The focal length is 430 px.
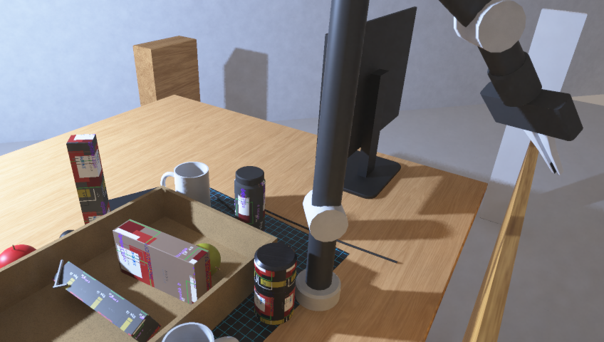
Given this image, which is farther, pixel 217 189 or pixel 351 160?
pixel 351 160

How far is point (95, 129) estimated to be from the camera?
1.317 meters

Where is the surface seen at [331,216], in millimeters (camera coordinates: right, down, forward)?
(44, 67, 640)

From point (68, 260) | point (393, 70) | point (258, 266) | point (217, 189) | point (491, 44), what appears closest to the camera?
point (491, 44)

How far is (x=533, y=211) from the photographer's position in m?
2.439

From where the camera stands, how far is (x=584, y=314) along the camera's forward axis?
1768 millimetres

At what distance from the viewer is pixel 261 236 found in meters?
0.789

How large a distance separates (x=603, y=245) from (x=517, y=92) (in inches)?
82.42

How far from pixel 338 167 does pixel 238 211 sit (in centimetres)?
31.6

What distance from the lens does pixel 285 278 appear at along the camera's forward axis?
65.2cm

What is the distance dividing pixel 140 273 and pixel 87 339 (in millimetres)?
133

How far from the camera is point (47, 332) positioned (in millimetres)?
659

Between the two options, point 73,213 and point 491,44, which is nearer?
point 491,44

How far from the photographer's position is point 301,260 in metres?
0.840

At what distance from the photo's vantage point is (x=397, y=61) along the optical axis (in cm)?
115.3

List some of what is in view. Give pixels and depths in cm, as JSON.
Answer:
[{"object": "can", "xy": [274, 283], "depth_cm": 65.0}, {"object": "box", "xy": [88, 176], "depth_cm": 81.9}, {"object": "jar", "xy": [250, 196], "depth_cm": 83.4}]

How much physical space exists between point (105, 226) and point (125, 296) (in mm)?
151

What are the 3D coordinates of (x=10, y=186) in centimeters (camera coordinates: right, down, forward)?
(-68.6, 3.6, 101.5)
